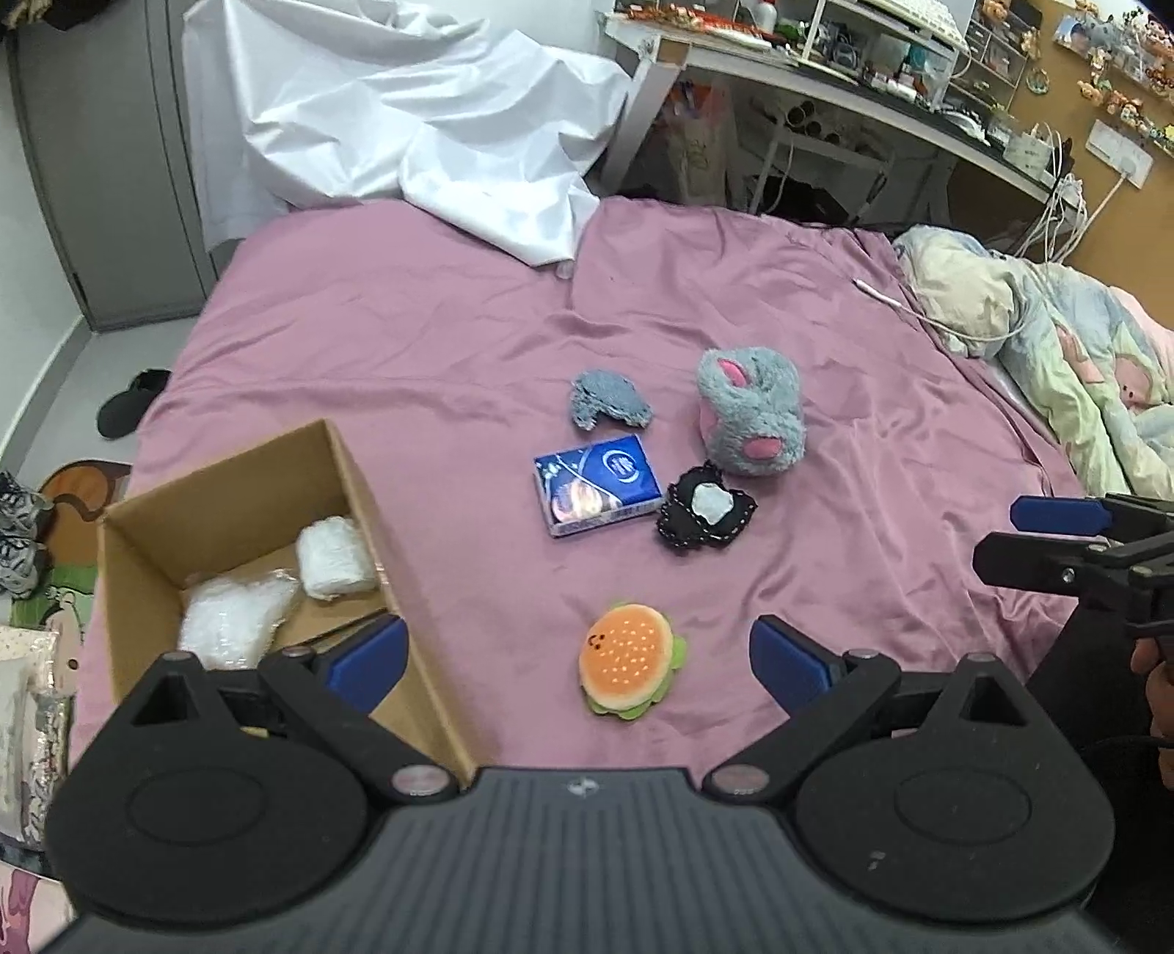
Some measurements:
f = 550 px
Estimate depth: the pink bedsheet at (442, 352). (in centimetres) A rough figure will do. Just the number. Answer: 42
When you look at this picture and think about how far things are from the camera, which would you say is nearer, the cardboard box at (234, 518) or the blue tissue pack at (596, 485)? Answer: cardboard box
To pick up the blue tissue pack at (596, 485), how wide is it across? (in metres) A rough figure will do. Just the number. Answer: 0.07
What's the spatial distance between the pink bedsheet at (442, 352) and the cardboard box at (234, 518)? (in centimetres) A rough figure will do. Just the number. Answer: 22
